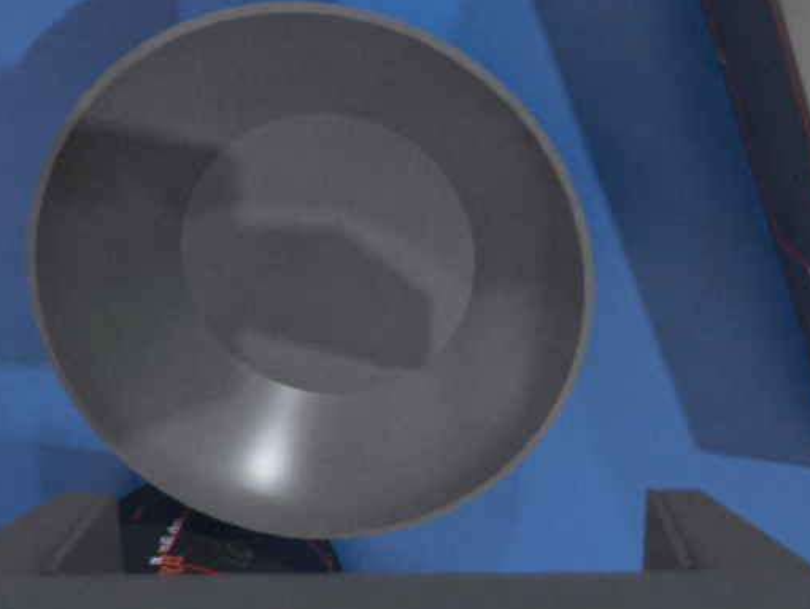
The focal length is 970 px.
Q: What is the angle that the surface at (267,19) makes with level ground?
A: About 60 deg.
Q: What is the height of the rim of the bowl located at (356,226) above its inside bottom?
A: About 2.1 cm.
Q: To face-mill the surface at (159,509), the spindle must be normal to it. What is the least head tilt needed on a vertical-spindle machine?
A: About 87 deg.
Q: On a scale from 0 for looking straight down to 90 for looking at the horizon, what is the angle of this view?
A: About 21 deg.
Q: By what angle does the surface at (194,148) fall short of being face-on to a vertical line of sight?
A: About 42 deg.
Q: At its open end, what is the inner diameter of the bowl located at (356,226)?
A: About 9.3 cm.
